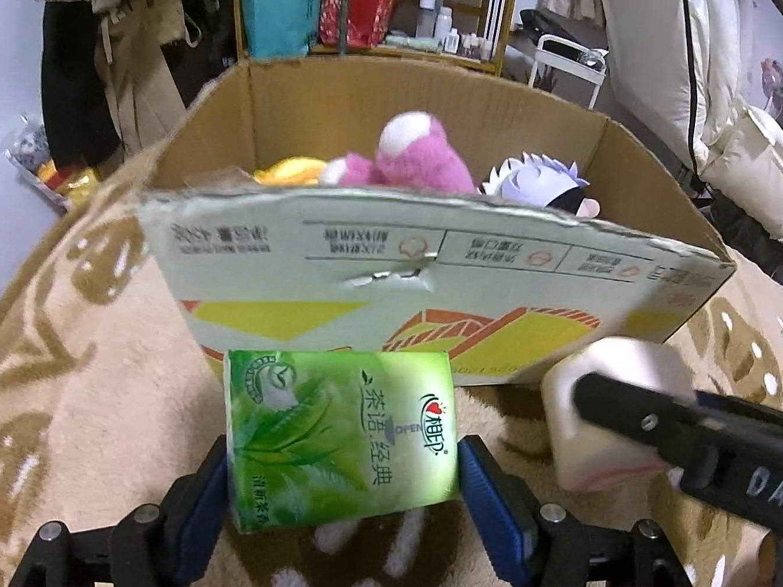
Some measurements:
gripper aperture needed for the green tissue pack at pixel column 330, row 435?
A: 50mm
B: 26mm
Answer: A
depth from camera for the green tissue pack at pixel column 330, row 435
A: 311mm
B: 176mm
C: 551mm
D: 99mm
Answer: D
How far is it from the cardboard box at pixel column 506, row 289 over to the green tissue pack at pixel column 330, row 435?
A: 71mm
B: 139mm
Answer: A
distance from camera to the cardboard box at pixel column 506, row 289?
A: 108mm
B: 52mm
Answer: A
